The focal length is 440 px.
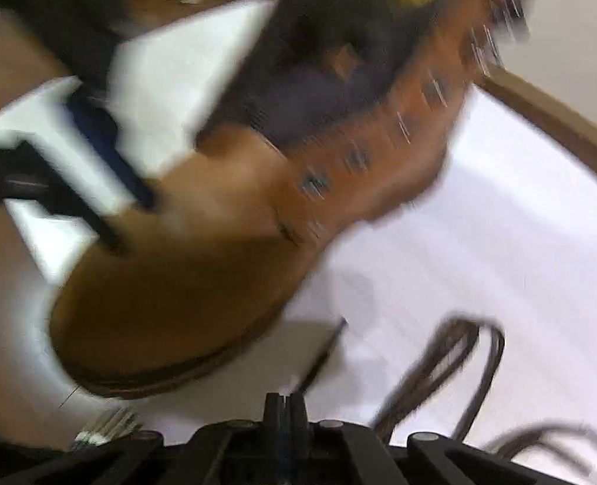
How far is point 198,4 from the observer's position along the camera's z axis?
1.837m

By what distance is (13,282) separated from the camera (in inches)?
37.16

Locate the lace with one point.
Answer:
(444,368)

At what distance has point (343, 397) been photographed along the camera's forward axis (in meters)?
0.181

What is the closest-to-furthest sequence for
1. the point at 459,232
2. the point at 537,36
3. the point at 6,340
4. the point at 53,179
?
the point at 53,179
the point at 459,232
the point at 6,340
the point at 537,36

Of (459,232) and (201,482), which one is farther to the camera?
(459,232)

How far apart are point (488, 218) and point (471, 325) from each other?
0.245 feet

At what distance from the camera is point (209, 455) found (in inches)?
2.90

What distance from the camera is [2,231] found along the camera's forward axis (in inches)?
40.80

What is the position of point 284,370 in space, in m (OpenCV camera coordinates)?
(-0.006, 0.057, 0.189)

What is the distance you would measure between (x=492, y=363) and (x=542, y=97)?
5.326ft

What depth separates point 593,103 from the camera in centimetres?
128.5

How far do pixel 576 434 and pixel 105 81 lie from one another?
0.252m

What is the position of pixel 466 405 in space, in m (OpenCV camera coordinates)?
(0.078, 0.072, 0.178)

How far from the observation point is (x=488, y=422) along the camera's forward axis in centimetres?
17.2

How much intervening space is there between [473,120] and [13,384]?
1.004 metres

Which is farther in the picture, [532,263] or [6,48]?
[6,48]

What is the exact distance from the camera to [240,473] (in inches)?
3.19
